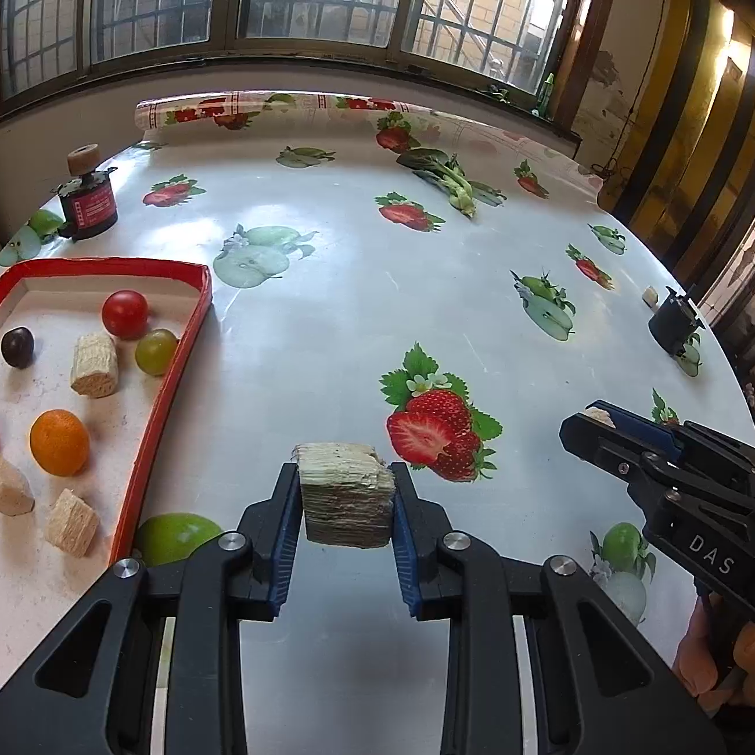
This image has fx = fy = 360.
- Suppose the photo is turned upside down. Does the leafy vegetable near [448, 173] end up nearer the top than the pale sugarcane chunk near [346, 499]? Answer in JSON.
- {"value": "no"}
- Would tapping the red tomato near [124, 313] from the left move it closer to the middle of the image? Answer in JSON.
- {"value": "yes"}
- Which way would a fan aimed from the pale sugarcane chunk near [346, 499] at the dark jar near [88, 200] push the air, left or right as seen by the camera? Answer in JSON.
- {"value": "left"}
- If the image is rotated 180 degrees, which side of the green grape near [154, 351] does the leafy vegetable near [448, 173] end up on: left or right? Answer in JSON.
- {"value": "left"}
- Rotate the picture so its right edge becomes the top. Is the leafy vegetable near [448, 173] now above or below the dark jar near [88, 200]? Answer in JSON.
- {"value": "above"}
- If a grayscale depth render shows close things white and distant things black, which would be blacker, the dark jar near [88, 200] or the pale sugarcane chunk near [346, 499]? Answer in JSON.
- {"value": "the dark jar"}
